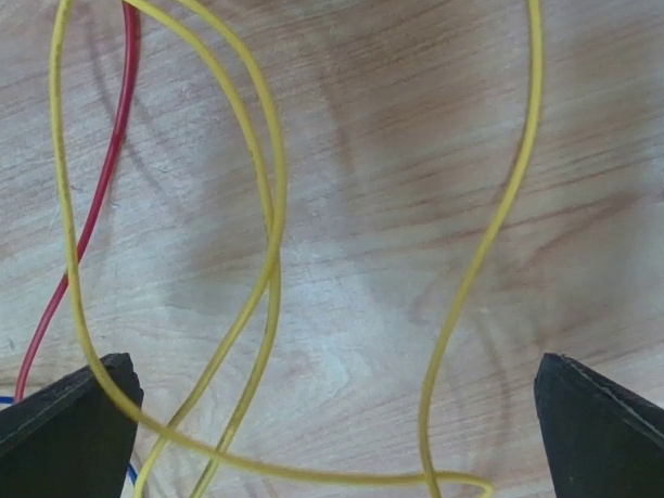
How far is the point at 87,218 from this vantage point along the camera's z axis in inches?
6.19

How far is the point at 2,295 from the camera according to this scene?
0.562 ft

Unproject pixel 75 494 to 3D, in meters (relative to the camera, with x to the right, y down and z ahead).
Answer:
(-0.042, 0.040, 0.111)

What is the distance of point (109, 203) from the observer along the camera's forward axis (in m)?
0.156

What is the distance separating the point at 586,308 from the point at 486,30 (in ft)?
0.203

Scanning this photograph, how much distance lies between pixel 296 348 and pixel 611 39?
0.304 feet

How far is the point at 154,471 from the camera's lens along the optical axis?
189 mm

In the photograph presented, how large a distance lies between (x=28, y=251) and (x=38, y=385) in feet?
0.131

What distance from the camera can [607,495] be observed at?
107 mm

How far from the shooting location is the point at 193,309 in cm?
16.5

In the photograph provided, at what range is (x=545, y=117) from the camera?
0.134 meters

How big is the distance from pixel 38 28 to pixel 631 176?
0.121m

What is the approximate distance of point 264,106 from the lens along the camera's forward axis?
14.2 centimetres

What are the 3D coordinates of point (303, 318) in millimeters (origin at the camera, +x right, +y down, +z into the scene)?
(-7, 16, 161)

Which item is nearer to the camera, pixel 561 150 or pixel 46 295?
pixel 561 150

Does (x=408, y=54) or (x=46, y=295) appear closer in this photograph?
(x=408, y=54)

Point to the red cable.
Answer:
(127,97)
